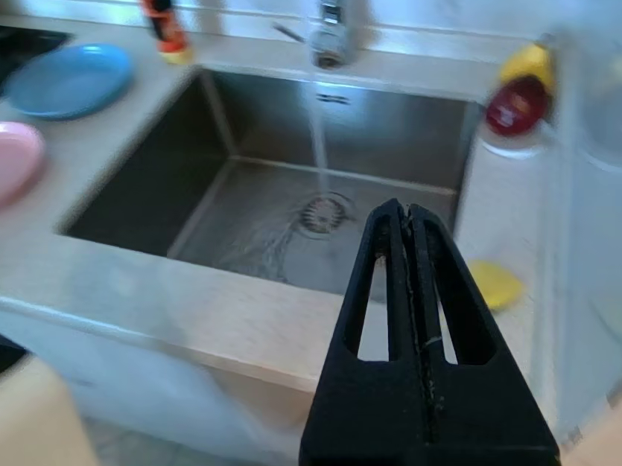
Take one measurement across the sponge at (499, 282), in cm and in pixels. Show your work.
True span ≈ 6.1 cm
Opposite edges: (488, 261), (512, 307)
Span in the image = sqrt((512 - 488)^2 + (307 - 261)^2) = 52 px
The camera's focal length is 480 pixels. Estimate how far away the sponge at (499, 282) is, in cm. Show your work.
Distance from the camera = focal length * true span / span in the image = 480 * 6.1 / 52 = 56.3 cm
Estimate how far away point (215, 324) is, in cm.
53.5
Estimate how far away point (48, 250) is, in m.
0.600
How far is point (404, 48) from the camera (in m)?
0.824
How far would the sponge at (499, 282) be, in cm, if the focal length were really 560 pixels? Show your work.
Distance from the camera = focal length * true span / span in the image = 560 * 6.1 / 52 = 65.7 cm
